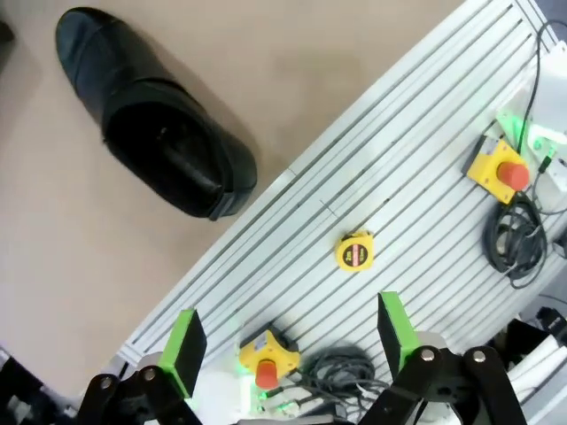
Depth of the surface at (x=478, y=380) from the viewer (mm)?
about 76 mm
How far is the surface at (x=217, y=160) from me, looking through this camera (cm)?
about 22 cm
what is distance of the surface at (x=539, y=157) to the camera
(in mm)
about 405 mm
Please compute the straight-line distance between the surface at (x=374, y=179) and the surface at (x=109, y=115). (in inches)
about 15 in
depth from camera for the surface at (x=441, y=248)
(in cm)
about 50 cm
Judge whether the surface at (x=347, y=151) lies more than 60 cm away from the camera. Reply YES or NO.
NO
